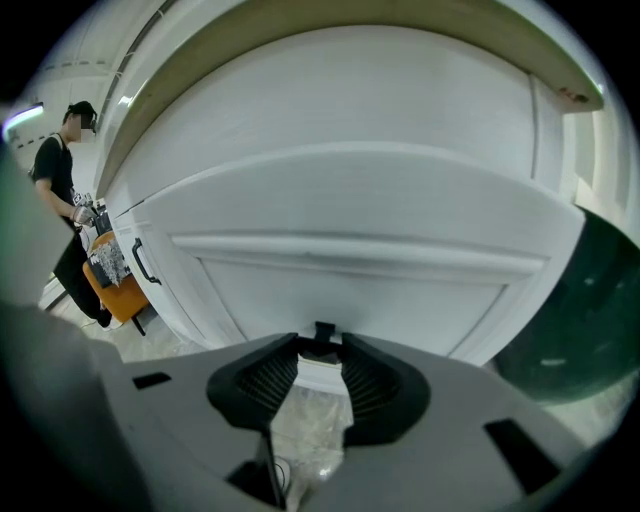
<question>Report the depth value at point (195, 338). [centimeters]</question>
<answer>The camera is 36.9 centimeters from point (195, 338).</answer>
